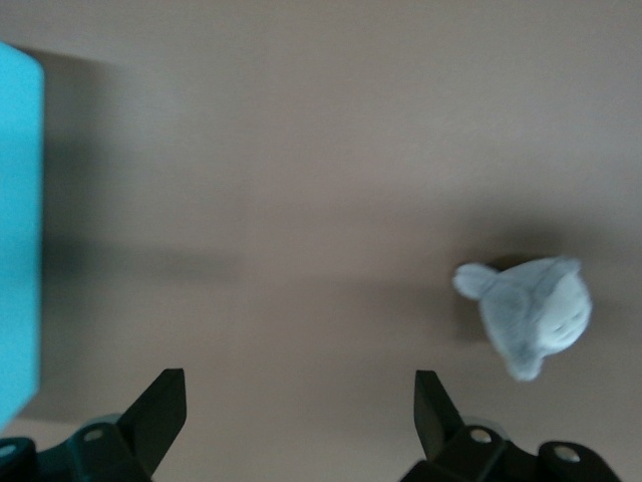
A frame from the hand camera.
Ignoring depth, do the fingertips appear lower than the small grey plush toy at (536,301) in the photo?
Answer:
Yes
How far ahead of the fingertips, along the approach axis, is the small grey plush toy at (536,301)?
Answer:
14.8 cm
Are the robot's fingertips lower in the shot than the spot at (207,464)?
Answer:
No
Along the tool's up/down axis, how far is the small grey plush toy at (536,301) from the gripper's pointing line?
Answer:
Up: 0.4 cm
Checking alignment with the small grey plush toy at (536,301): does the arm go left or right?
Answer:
Right
